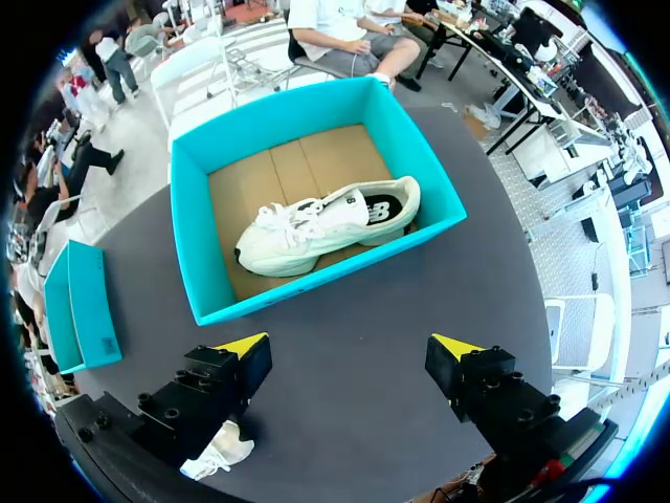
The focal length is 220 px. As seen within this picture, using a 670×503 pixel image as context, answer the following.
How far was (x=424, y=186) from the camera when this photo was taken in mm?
328

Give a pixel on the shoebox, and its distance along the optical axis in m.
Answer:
[190, 253], 0.234 m

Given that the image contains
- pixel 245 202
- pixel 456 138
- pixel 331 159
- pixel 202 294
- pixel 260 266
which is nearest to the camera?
pixel 202 294

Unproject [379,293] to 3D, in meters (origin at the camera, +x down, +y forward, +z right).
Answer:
(0.062, 0.377, 0.051)

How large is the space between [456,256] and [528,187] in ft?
6.279

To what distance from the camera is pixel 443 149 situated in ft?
1.492

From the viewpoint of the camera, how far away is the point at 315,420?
32.4 cm

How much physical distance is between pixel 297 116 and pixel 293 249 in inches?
10.03

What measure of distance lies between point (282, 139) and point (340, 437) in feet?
1.971

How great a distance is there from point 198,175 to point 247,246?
195 millimetres

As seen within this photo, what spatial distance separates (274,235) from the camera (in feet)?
0.967

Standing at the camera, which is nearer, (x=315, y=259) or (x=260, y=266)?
(x=260, y=266)

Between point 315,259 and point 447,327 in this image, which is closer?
point 315,259

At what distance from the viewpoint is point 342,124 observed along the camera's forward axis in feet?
1.346

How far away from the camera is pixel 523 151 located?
1384mm

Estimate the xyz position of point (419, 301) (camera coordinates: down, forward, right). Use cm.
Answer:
(7.9, 38.3, 12.6)

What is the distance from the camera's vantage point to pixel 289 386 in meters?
0.331

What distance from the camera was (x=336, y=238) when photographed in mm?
284
